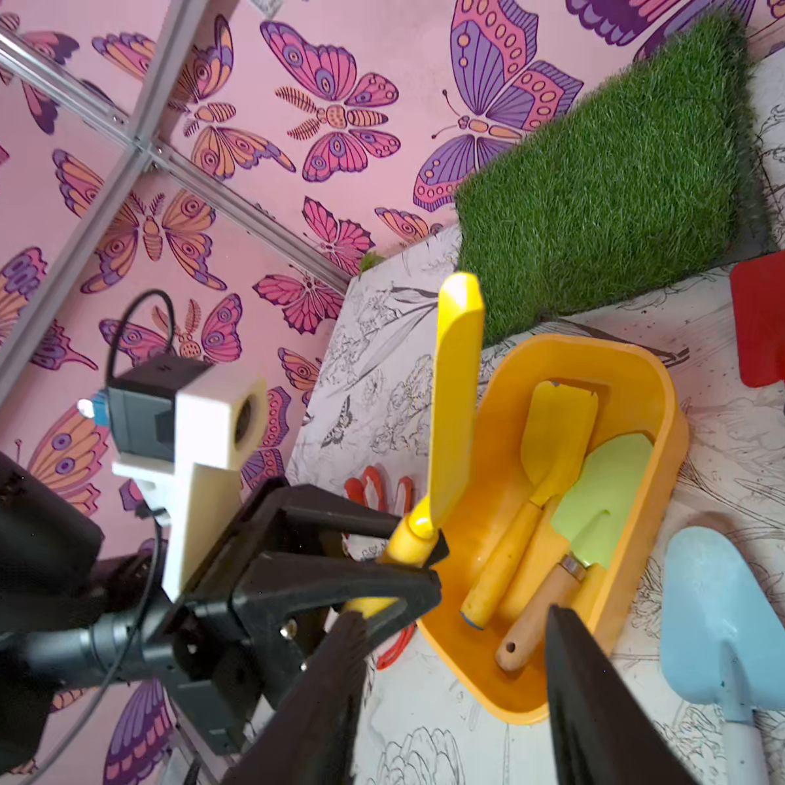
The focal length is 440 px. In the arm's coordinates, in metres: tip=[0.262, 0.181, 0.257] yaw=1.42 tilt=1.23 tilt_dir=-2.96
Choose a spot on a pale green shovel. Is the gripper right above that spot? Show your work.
Pale green shovel: at (605, 495)
Where the gripper would land: (765, 698)
Offset right in the picture: about -0.061 m
Offset up in the picture: about 0.123 m
Picture right, in the arm's axes = (cos(yaw), sin(yaw)) = (cos(1.42), sin(1.42)) = (0.150, 0.989)
Picture up, in the arm's axes = (-sin(yaw), cos(yaw)) = (-0.989, 0.150)
Move = offset right * picture right + offset up * picture up = -0.061 * (0.150, 0.989) + 0.123 * (-0.989, 0.150) = (-0.131, -0.042) m
Target = tip + move = (0.262, 0.181) + (-0.131, -0.042) = (0.131, 0.139) m
Length of the move = sqrt((-0.131)^2 + (-0.042)^2) = 0.138 m
Lined up (within 0.02 m)? 0.138 >= 0.02, so no
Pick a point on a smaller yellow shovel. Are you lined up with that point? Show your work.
Smaller yellow shovel: at (559, 436)
Where the gripper would land: (765, 698)
Offset right in the picture: about -0.085 m
Offset up in the picture: about 0.176 m
Picture right, in the arm's axes = (cos(yaw), sin(yaw)) = (cos(1.42), sin(1.42)) = (0.150, 0.989)
Picture up, in the arm's axes = (-sin(yaw), cos(yaw)) = (-0.989, 0.150)
Move = offset right * picture right + offset up * picture up = -0.085 * (0.150, 0.989) + 0.176 * (-0.989, 0.150) = (-0.187, -0.058) m
Target = tip + move = (0.262, 0.181) + (-0.187, -0.058) = (0.075, 0.123) m
Length of the move = sqrt((-0.187)^2 + (-0.058)^2) = 0.196 m
Lined up (within 0.02 m)? 0.196 >= 0.02, so no
